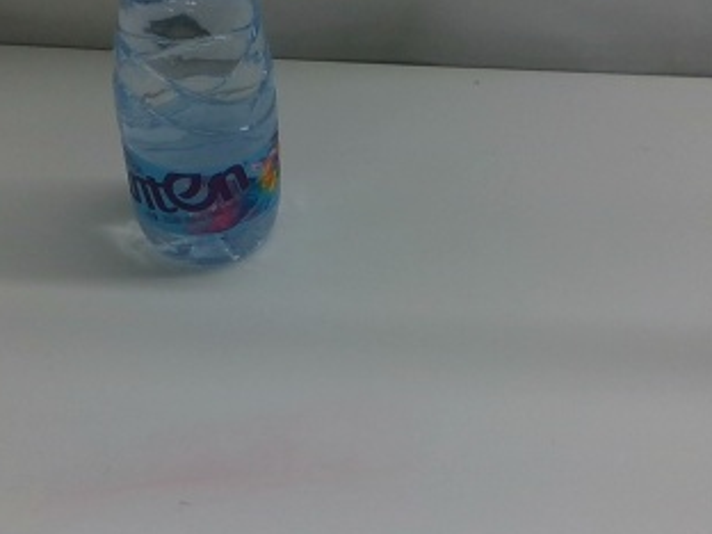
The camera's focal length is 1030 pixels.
The camera sees the spot at (26,190) at a depth of 48.7 centimetres.
The camera sees the spot at (535,475) at a depth of 38.6 centimetres.
The camera sees the spot at (348,252) at a depth of 46.3 centimetres.
The camera sees the spot at (418,90) at a depth of 54.9 centimetres.
